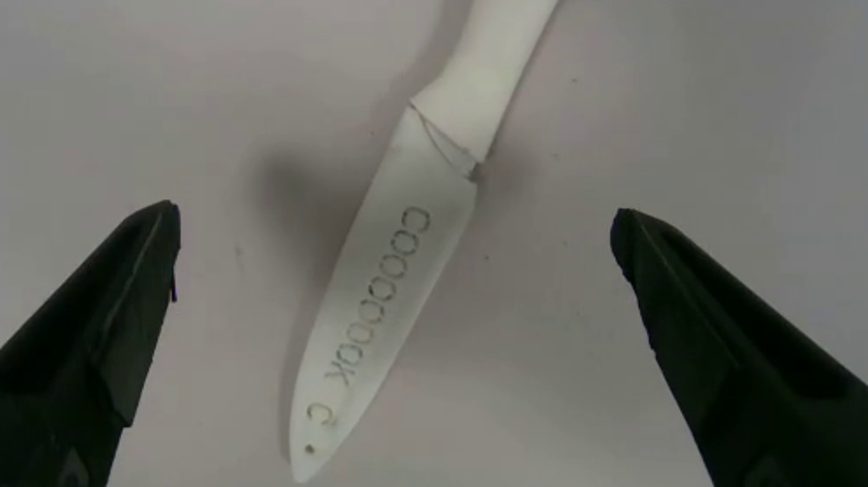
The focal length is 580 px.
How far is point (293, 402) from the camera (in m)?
0.17
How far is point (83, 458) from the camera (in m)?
0.08
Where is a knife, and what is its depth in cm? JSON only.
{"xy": [416, 211], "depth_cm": 15.9}
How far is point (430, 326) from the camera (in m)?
0.17
